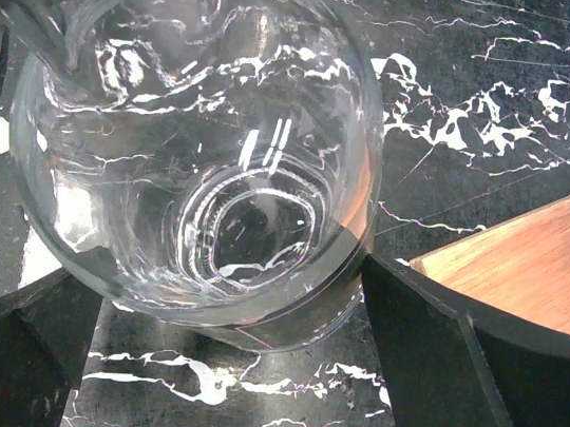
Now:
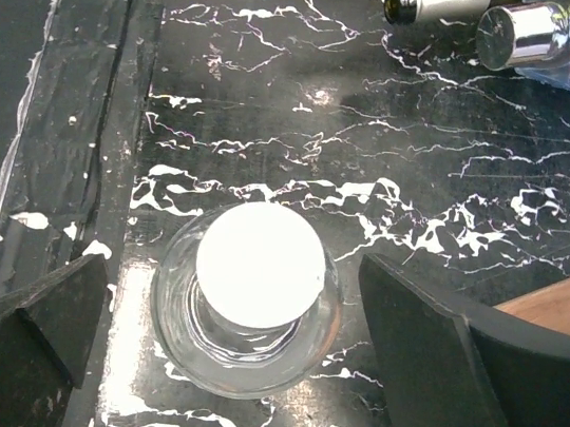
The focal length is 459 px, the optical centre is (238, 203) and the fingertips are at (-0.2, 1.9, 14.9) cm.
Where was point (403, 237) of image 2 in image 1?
[421, 129]
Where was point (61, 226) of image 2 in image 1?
out of view
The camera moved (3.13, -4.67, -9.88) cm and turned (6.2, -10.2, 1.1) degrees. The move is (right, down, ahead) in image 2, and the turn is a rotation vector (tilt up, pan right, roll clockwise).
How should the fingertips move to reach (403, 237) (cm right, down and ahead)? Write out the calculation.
In image 1: (421, 129)
Lens distortion: small
With the camera's turn undone = (421, 129) rotated by (-6.2, 10.2, -1.1) degrees = (520, 170)
Disparity in x = 520 − 403 = 117 px
Pixels from centre = 520 − 238 = 282 px
Depth = (focal length × move right − pixels from centre × move ahead) / disparity = (459 × 3.13 − 282 × (-9.88)) / 117 = (1436.67 − (-2786.16)) / 117 = 4222.83 / 117 = 36.1 cm
Right of the camera = (x − centre x) × depth / focal length = (403 − 238) × 36.1 / 459 = 13.0 cm
Down from the camera = (y − centre y) × depth / focal length = (237 − 203) × 36.1 / 459 = 2.7 cm
From the fingertips = (right, down, depth) − fingertips = (13.0, 2.7, 36.1) − (-0.2, 1.9, 14.9) = (13.2, 0.8, 21.2) cm
If I closed now, would that point be between the fingertips? no
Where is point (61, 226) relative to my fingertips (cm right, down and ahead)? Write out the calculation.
In image 1: out of view, so can't triangulate
Depth ≈ 36.3 cm
Right of the camera = (x − centre x) × depth / focal length = (61 − 238) × 36.3 / 459 = -14.0 cm
Down from the camera = (y − centre y) × depth / focal length = (226 − 203) × 36.3 / 459 = 1.8 cm
From the fingertips = (right, down, depth) − fingertips = (-14.0, 1.8, 36.3) − (-0.2, 1.9, 14.9) = (-13.8, -0.1, 21.4) cm
If I closed now, would that point be between the fingertips? no
